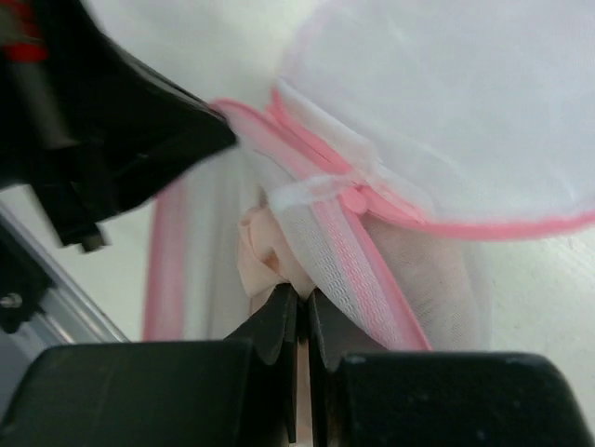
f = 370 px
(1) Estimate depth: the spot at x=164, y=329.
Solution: 27.0 centimeters or so.
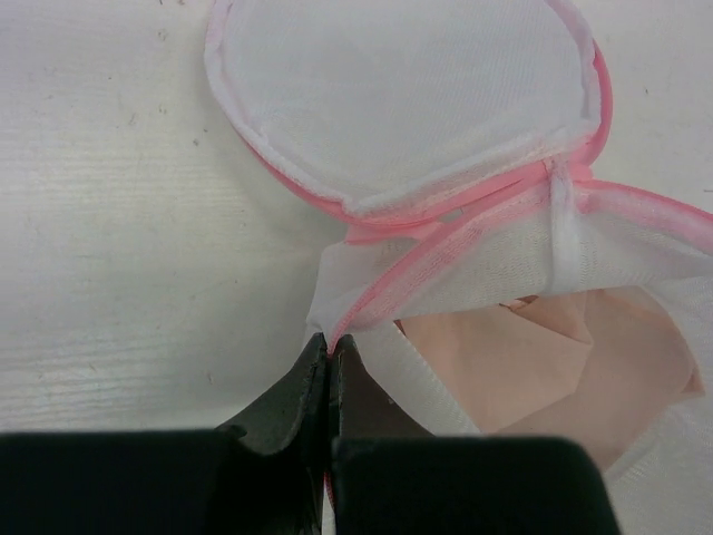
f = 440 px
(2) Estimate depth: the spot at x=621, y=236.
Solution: 14.3 centimeters or so.
